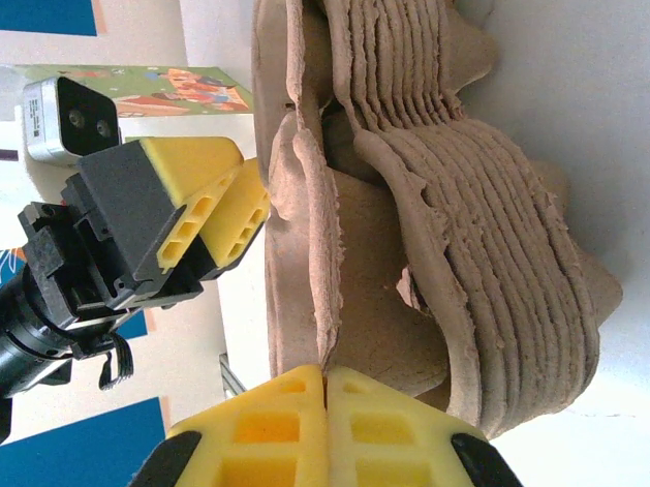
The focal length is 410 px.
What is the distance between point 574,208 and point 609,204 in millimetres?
13

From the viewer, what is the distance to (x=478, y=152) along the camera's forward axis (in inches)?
5.12

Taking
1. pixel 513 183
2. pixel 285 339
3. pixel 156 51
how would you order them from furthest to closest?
pixel 156 51, pixel 285 339, pixel 513 183

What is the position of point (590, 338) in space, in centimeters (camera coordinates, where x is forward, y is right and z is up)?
(12.5, 8.2, -2.9)

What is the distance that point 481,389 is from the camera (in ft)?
0.361

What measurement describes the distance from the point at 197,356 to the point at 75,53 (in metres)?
0.570

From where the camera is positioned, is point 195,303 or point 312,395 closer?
point 312,395

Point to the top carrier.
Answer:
(302,252)

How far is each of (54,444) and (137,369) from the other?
0.555 ft

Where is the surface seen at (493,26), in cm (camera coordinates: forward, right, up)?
(18.1, 7.6, 9.7)

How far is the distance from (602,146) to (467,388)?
0.108 m

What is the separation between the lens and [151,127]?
349mm

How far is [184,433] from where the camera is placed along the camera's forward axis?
63mm

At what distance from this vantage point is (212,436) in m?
0.062

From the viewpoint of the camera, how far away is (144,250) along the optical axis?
0.165m

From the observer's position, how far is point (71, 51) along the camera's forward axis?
648 millimetres

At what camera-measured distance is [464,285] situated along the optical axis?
0.374 feet

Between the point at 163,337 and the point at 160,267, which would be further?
the point at 163,337
